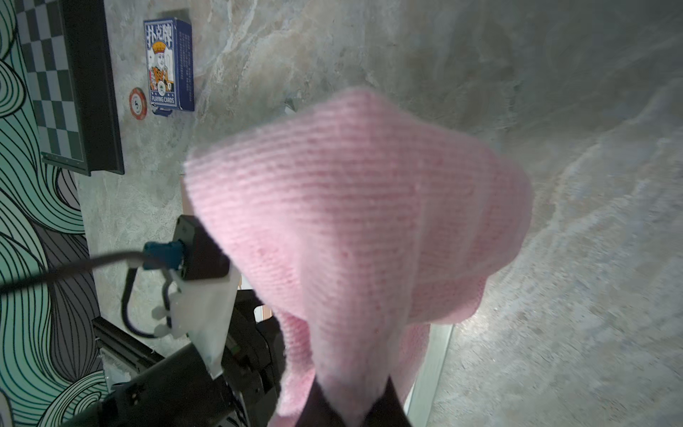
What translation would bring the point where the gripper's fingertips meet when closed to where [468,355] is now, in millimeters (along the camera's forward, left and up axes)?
(106, -104, -62)

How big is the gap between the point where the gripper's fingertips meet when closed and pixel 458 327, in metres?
0.146

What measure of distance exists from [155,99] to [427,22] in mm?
312

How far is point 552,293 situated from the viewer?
170 mm

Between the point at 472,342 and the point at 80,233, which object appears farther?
the point at 80,233

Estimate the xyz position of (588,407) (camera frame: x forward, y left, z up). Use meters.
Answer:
(0.172, -0.176, -0.132)

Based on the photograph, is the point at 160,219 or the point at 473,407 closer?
the point at 473,407

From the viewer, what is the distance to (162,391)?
0.506 ft

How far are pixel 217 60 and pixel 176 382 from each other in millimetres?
270

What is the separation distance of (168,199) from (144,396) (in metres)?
0.258

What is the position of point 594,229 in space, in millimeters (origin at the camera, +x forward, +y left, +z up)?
(155, -163, -11)

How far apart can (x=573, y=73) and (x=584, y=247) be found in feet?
0.339

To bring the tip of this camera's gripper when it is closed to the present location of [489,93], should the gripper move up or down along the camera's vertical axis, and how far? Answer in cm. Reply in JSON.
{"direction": "up", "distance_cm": 12.6}

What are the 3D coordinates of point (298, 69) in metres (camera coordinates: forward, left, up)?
(0.214, 0.041, 0.119)

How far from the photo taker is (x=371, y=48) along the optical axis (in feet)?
0.613

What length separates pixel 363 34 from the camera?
188 mm

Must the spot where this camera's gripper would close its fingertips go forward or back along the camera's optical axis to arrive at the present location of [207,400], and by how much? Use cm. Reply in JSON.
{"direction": "forward", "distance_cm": 6.7}

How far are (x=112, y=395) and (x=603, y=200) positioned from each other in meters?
0.330

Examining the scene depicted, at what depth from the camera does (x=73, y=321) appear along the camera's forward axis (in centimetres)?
53.9

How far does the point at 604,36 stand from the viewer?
137mm

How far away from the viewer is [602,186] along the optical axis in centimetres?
14.9

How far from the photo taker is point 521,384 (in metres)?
0.188

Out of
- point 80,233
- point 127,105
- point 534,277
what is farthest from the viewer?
point 80,233

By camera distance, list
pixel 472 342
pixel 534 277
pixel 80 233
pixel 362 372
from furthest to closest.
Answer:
pixel 80 233 → pixel 472 342 → pixel 534 277 → pixel 362 372

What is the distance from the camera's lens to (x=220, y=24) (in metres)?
0.241

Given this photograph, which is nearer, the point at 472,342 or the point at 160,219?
the point at 472,342

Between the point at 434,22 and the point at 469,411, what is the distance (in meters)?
0.297
